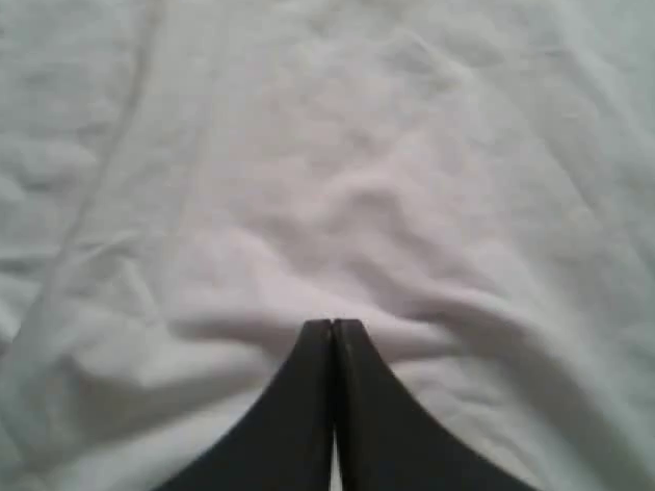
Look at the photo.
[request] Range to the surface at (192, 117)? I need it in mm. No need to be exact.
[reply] 224
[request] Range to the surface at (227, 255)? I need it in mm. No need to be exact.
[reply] 221
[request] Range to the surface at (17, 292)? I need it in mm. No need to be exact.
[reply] 210
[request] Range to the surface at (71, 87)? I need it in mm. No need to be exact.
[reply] 227
